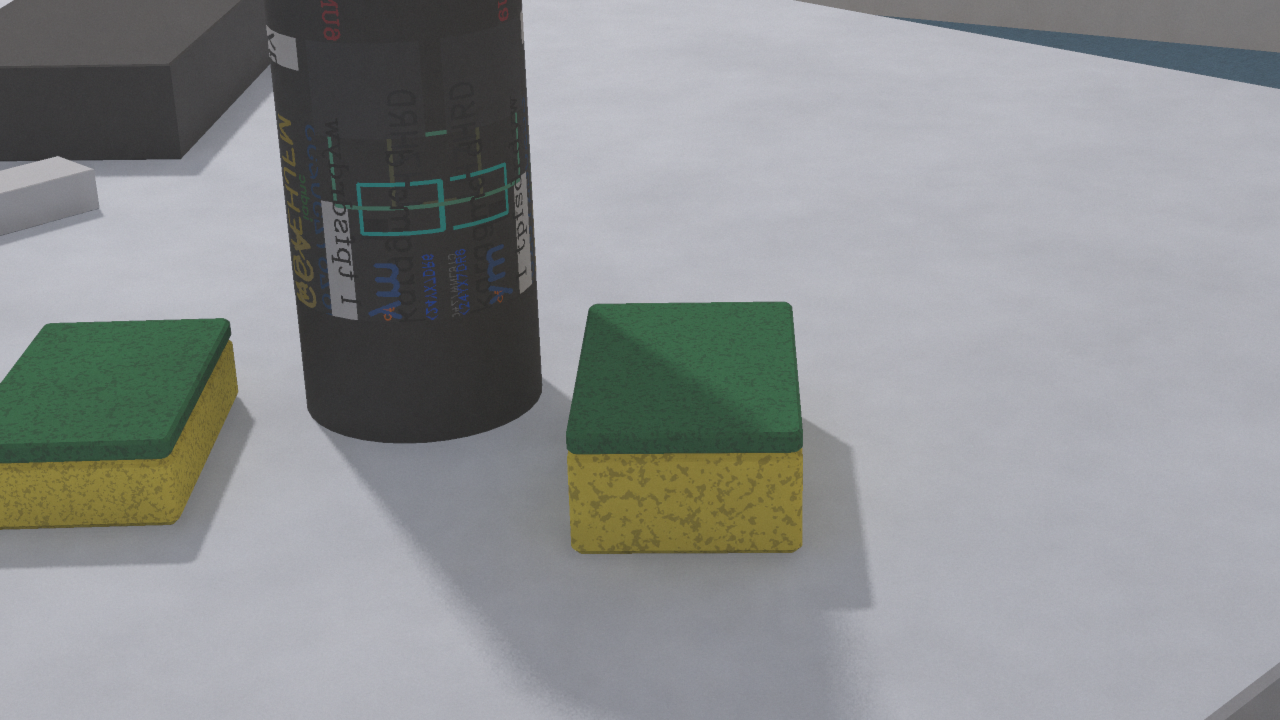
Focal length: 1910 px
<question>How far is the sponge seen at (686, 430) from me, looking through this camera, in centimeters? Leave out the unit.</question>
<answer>50.2</answer>
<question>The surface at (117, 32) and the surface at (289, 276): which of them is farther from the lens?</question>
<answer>surface at (117, 32)</answer>
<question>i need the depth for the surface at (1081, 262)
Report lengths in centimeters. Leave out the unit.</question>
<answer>71.3</answer>
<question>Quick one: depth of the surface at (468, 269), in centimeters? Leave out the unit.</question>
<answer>56.9</answer>
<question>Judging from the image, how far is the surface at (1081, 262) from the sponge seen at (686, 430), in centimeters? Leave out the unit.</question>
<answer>26.6</answer>
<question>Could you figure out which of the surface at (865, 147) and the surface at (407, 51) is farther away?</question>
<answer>surface at (865, 147)</answer>
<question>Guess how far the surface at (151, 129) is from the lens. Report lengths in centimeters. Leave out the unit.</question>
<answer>86.5</answer>
